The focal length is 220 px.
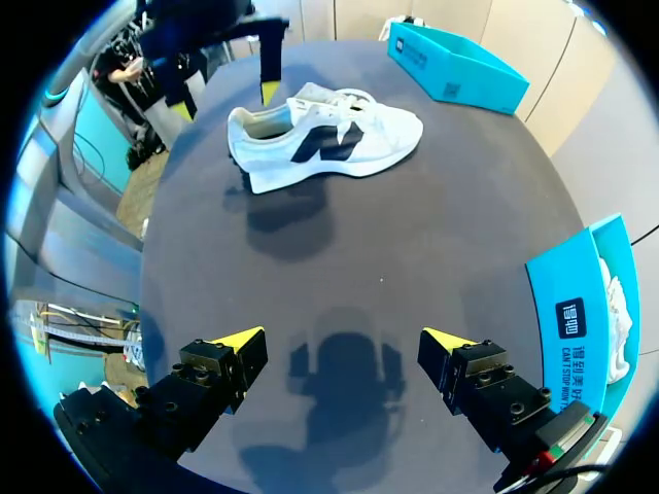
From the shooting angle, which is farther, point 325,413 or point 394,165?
point 394,165

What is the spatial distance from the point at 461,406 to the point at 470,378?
1.3 cm

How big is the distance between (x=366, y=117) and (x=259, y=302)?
274 mm

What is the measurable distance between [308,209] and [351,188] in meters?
0.07

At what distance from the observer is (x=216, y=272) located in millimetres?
259

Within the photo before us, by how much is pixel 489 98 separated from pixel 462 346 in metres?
0.62

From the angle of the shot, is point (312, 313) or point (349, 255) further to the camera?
point (349, 255)

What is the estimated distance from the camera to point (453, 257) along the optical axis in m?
0.26

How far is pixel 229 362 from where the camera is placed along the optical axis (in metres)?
0.07

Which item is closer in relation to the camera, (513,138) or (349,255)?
(349,255)

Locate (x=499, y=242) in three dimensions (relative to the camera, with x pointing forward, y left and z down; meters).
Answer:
(0.270, -0.239, -0.016)

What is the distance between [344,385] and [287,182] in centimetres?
27.6

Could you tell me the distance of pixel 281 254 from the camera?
0.27 m

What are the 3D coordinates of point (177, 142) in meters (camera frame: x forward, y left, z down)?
(0.363, 0.410, -0.273)

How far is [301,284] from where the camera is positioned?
0.834ft

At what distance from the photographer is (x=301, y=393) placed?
211 mm

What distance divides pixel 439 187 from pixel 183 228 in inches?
16.25

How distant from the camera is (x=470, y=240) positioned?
0.889 ft

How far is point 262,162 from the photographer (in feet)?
0.81

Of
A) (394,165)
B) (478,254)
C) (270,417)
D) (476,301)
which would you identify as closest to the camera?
(270,417)

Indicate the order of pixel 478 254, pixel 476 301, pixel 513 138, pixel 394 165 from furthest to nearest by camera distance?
pixel 513 138
pixel 394 165
pixel 478 254
pixel 476 301

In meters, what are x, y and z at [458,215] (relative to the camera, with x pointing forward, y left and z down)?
(0.284, -0.168, -0.055)

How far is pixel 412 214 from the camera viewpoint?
28.4cm
